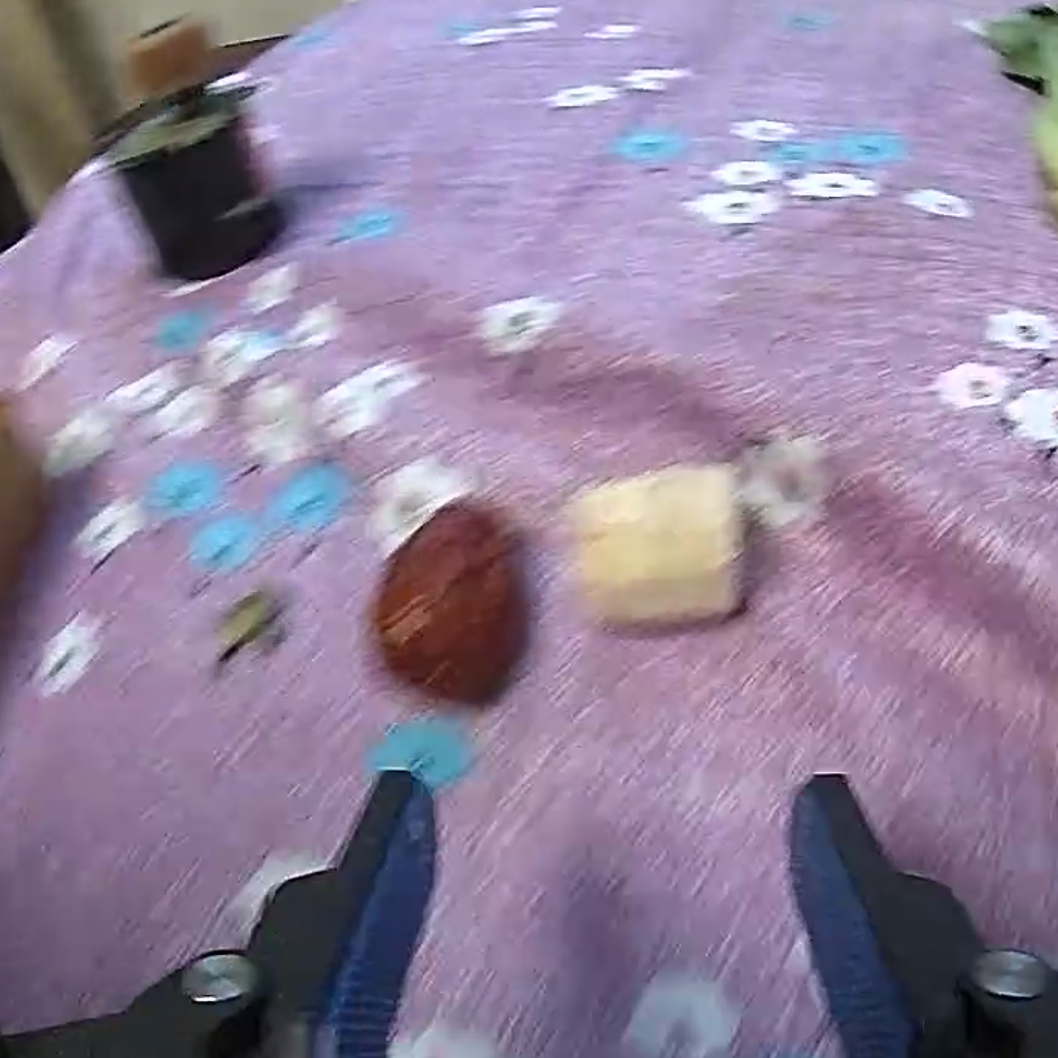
Question: In the camera image, which way does the gripper travel when it goes straight from the pale cut chunk @ (x=662, y=548) over to the red date @ (x=454, y=625): right or left?
Answer: left

Question: Would the pale cut chunk @ (x=662, y=548) have to move rightward in the image to sit directly above or below the red date @ (x=454, y=625)?
Answer: no

